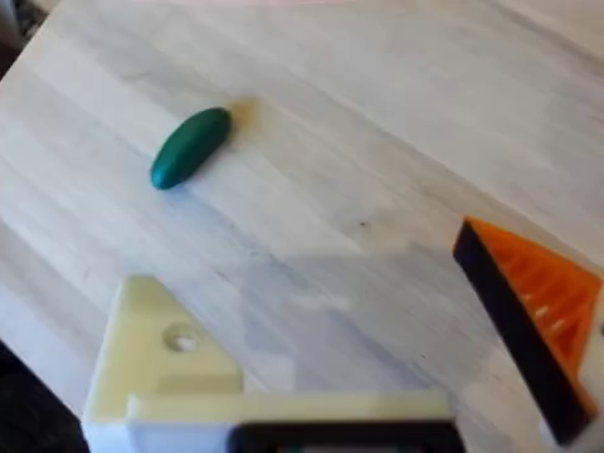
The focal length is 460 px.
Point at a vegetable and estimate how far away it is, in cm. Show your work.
Location: (190, 146)
Edges: (152, 185), (224, 110)
Span in the image = √((224 − 152)² + (185 − 110)²) = 104 px
Real span ≈ 9.3 cm
Distance = focal length × real span ÷ span in the image = 460 × 9.3 ÷ 104 = 41.1 cm
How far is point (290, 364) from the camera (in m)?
0.370
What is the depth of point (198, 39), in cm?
45.2
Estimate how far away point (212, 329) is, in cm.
39.0
